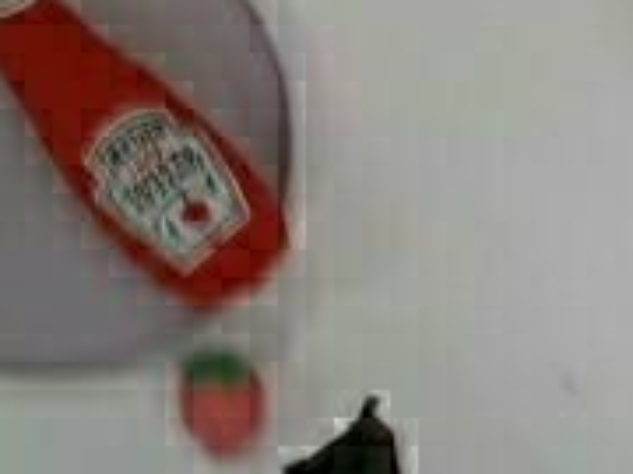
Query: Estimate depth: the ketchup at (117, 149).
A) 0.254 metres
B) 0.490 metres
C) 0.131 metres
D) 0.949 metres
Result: B)
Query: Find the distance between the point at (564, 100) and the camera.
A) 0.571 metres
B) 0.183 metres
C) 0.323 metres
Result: A)
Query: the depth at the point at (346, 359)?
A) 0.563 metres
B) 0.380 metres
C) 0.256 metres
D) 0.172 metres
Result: A)
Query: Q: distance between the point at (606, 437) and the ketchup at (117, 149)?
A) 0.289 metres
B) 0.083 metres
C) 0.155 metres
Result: A)
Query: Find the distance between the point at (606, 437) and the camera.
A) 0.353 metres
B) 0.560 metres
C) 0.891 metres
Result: B)
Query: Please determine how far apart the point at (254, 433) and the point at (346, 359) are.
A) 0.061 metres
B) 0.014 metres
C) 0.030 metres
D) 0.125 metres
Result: A)
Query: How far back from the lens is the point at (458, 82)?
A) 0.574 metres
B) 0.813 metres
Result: A)
